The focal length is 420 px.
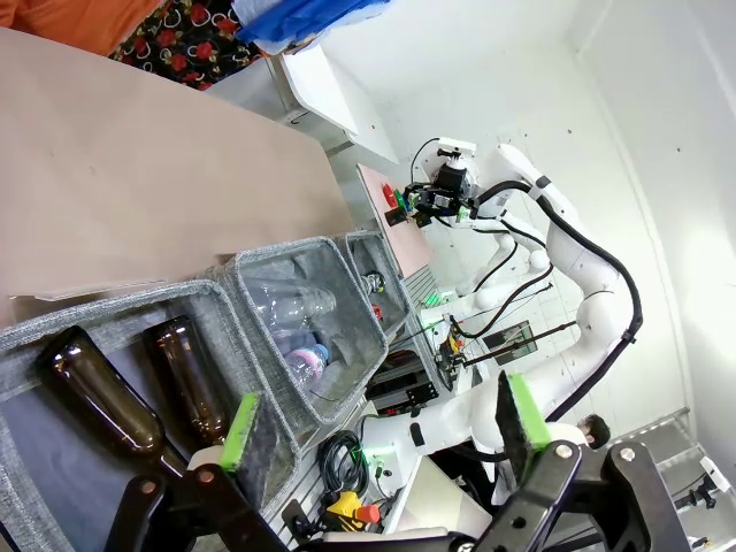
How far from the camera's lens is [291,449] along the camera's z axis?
409mm

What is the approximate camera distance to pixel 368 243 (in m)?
1.029

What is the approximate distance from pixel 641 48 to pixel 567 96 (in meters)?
0.941

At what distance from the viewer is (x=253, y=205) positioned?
683 mm

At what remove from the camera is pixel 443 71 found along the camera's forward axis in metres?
3.047

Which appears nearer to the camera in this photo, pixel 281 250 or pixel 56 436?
pixel 56 436

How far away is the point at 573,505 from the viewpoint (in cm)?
9.2

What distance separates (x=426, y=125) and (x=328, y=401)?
3198 millimetres

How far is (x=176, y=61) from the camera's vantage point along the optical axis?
0.950 meters

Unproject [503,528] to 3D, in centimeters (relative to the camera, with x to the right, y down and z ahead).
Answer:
(2.9, 5.3, 7.6)

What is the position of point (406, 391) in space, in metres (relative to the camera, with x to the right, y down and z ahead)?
(0.215, 0.616, 2.290)

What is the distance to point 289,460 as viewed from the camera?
404 millimetres

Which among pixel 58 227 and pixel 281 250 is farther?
pixel 281 250

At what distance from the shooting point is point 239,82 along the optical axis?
1506 millimetres

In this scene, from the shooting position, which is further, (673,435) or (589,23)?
(673,435)

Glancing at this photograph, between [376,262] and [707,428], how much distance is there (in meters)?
3.480

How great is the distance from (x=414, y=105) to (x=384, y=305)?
110.42 inches

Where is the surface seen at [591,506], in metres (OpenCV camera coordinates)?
(0.060, 0.061, 0.090)

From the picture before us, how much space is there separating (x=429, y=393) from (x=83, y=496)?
2141 millimetres

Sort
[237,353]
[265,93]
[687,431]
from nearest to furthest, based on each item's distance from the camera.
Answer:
[237,353] < [265,93] < [687,431]

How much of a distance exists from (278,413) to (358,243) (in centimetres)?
66.5

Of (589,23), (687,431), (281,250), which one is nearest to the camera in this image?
(281,250)

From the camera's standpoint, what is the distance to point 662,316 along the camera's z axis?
9.347ft
